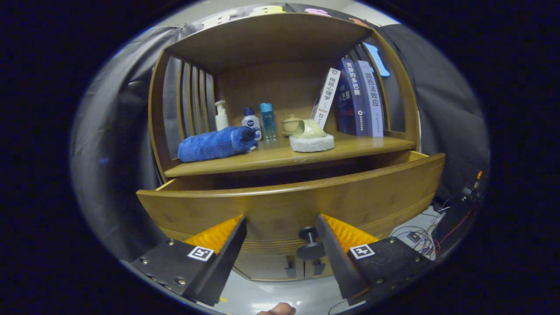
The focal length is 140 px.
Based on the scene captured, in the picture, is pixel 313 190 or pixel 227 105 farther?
pixel 227 105

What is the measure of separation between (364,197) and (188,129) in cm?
43.5

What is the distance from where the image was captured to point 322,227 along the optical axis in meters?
0.126

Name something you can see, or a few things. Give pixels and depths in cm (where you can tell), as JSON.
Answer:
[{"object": "dark round knob", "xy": [310, 243]}, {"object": "brown wooden cabinet", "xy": [280, 87], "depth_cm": 49.2}]

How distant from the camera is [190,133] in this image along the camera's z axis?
0.334m

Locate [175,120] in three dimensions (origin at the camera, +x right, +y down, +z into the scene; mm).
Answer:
(-527, -240, 521)

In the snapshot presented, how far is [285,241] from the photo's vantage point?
0.162m

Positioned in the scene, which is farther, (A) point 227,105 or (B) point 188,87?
(A) point 227,105

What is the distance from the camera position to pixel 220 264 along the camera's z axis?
61mm

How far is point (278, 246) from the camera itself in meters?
0.163

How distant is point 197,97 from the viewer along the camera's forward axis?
0.347m

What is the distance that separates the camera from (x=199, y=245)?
7.5 centimetres

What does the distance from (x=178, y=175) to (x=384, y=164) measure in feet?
1.540

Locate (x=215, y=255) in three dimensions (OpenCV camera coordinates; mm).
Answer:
(-44, 69, 67)

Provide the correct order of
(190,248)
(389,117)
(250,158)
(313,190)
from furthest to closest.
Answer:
1. (389,117)
2. (250,158)
3. (313,190)
4. (190,248)

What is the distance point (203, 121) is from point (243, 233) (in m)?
0.431

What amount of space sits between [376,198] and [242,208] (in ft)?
0.541

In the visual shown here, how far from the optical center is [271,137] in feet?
1.580
